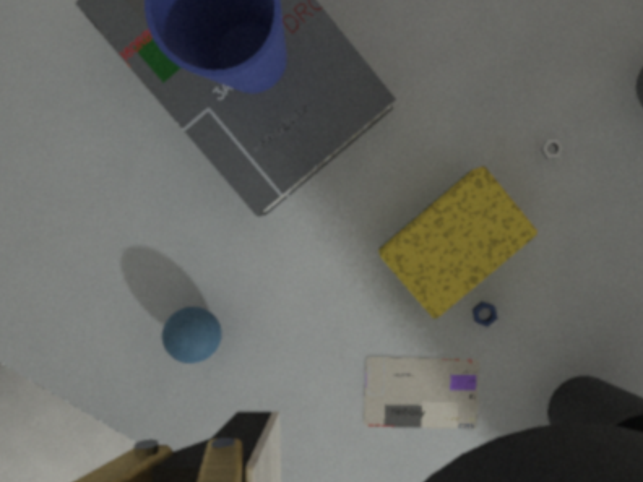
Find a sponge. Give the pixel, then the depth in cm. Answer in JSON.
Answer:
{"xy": [457, 241], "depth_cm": 36.1}

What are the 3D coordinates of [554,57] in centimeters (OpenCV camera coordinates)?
(16.8, -13.2, 38.5)

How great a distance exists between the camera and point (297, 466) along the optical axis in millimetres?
419

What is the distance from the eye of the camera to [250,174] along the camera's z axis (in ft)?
1.228

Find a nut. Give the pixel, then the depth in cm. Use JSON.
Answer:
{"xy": [487, 320], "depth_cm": 39.4}

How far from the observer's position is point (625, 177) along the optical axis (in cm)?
38.5

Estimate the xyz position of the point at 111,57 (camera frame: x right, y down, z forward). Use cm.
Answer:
(-14.5, -12.8, 41.2)

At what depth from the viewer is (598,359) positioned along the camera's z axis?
39.5cm

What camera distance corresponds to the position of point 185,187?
0.413 meters

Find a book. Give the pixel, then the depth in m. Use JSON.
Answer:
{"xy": [234, 120], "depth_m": 0.373}

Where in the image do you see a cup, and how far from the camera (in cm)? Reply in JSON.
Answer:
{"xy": [218, 13], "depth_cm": 34.4}

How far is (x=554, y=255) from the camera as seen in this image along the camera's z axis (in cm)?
39.3

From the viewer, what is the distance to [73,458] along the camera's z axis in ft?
4.116

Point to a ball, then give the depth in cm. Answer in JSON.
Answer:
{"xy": [192, 335], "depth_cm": 38.0}

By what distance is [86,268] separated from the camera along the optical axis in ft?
1.388
